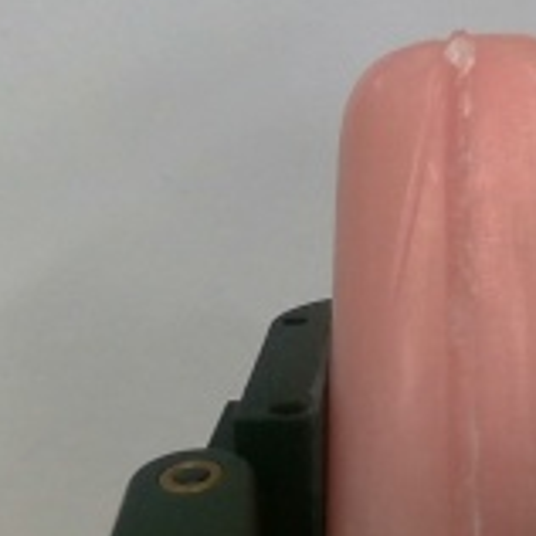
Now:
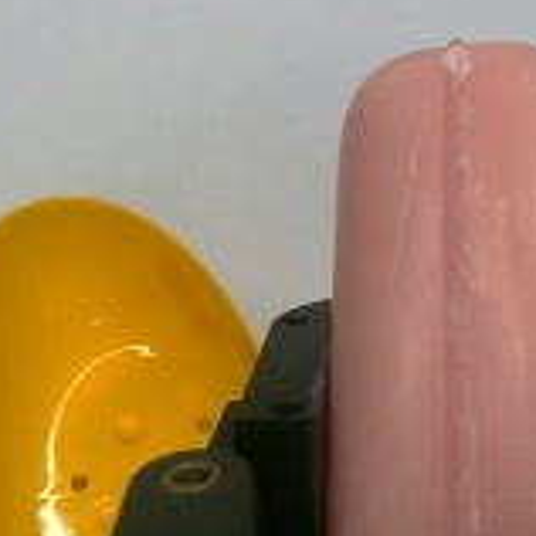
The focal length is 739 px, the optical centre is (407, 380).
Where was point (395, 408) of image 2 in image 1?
moved
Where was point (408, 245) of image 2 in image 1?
moved
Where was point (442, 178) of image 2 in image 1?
moved
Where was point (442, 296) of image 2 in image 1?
moved
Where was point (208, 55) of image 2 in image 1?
out of view
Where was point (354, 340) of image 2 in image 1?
moved
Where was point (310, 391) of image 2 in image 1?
on the gripper
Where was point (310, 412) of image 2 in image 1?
on the gripper
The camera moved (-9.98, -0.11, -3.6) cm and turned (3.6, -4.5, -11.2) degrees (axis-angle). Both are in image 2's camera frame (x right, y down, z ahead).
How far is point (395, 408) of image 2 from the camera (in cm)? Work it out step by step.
Match in image 1: it moved, so can't triangulate
Estimated depth ≈ 8.0 cm
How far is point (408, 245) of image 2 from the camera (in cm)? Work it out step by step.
Match in image 1: it moved, so can't triangulate
Estimated depth ≈ 8.3 cm
